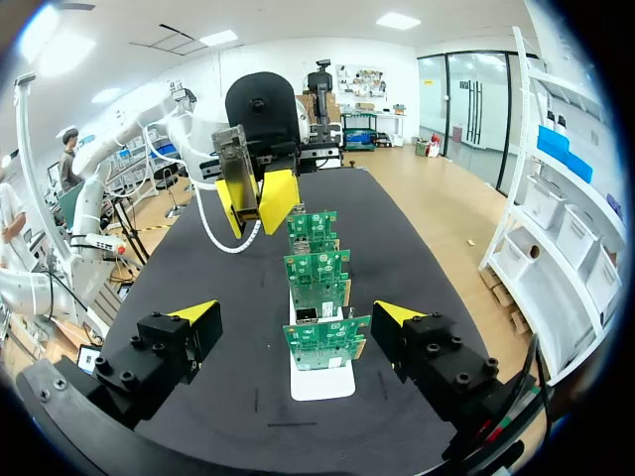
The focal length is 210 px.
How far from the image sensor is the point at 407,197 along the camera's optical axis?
2.045m

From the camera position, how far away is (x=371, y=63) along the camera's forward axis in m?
2.830

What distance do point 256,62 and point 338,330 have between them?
13.057ft

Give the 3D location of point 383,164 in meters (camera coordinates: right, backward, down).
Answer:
(1.201, -2.924, -1.026)

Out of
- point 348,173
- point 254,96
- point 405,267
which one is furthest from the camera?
point 348,173

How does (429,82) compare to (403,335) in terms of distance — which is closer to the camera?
(403,335)

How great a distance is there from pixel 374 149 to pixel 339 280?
155.05 inches

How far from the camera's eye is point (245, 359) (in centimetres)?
24.6

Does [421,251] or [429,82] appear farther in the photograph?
[429,82]

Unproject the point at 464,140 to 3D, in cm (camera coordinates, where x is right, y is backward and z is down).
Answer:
(289.6, -269.4, -164.8)

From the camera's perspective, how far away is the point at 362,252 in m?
0.410

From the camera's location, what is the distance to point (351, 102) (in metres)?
3.279

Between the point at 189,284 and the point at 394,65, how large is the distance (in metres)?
4.614

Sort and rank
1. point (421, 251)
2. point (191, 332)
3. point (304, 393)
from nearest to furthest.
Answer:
point (191, 332) → point (304, 393) → point (421, 251)

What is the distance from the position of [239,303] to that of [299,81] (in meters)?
3.803

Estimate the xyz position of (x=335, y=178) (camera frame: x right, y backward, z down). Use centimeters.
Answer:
(11.1, -72.8, -18.7)

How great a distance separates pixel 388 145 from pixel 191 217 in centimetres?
401.7

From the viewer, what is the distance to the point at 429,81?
2890 millimetres

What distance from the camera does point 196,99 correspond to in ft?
9.749

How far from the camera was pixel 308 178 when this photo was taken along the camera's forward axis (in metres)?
0.756

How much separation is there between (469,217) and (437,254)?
0.822 m

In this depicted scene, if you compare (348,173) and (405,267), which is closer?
(405,267)

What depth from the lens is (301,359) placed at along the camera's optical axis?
0.179 m
